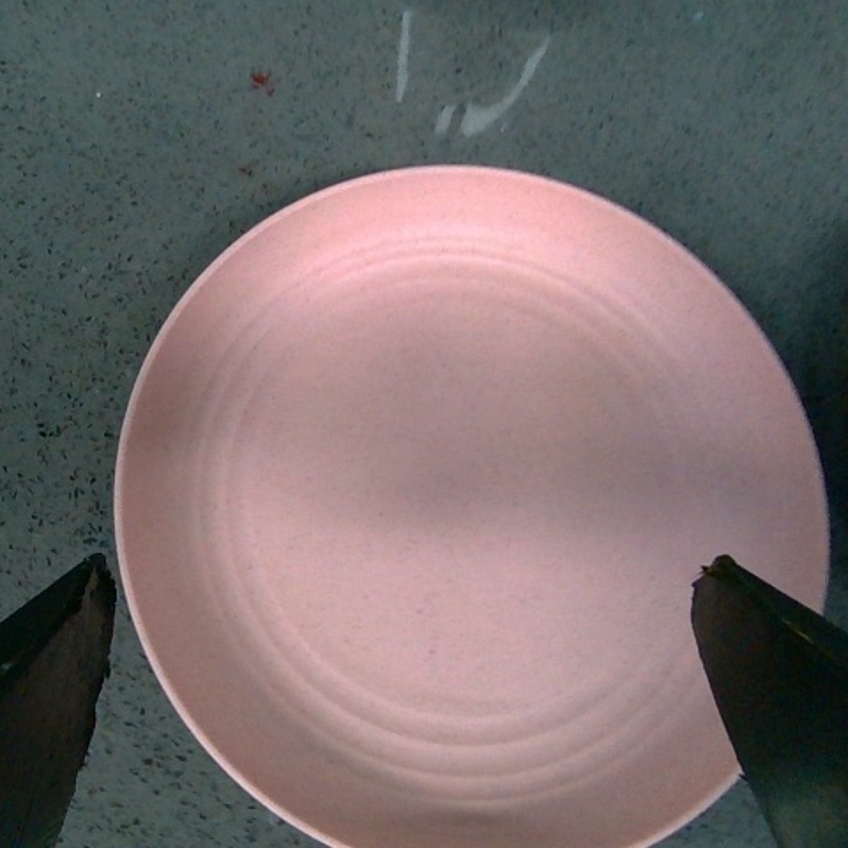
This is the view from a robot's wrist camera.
**Question:** What forward advance puts the fingertips level with the pink plate at [454, 423]? No need to be exact.
**Answer:** approximately 6 inches

**Question:** Is the pink plate at [454, 423] right of the gripper or left of it?
**Answer:** right

